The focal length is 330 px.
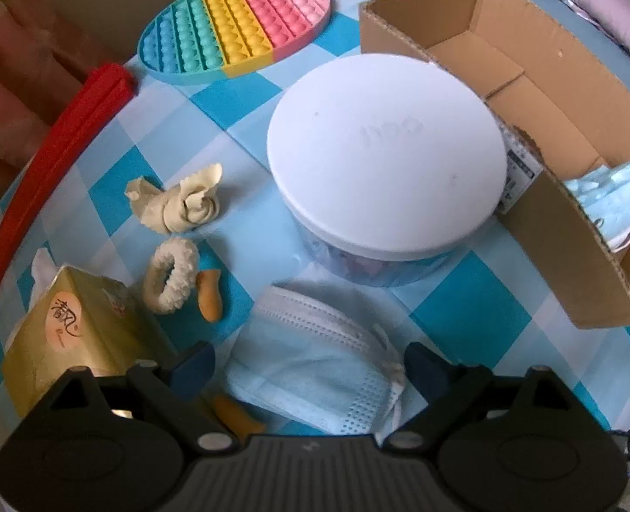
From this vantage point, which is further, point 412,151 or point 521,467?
point 412,151

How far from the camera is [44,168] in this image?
0.664 feet

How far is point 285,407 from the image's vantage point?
113 mm

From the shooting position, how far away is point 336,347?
0.116 meters

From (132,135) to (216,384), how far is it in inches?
7.72

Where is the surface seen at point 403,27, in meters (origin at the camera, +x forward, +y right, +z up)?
(0.168, 0.058, 0.149)

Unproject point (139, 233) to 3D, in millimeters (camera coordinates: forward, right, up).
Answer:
(190, -114, 15)

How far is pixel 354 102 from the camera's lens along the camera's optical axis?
118mm

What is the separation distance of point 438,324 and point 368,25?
0.168m

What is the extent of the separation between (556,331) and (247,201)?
20.0 cm

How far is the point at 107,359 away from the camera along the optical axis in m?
0.110

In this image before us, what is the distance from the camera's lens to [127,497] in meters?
0.036

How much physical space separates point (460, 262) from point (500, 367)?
6.2cm

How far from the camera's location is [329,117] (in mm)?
117

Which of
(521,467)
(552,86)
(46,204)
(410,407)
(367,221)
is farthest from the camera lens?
(46,204)

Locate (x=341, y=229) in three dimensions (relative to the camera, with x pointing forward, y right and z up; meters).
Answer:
(0.106, 0.009, 0.009)

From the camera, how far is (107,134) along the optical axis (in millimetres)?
220

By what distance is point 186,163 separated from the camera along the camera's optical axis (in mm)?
201

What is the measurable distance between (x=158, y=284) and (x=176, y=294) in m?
0.024

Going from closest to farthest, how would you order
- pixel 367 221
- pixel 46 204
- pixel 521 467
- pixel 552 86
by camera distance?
1. pixel 521 467
2. pixel 367 221
3. pixel 552 86
4. pixel 46 204

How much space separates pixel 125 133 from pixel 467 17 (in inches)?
11.57

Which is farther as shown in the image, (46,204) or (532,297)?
(46,204)

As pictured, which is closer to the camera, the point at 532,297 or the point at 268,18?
the point at 532,297
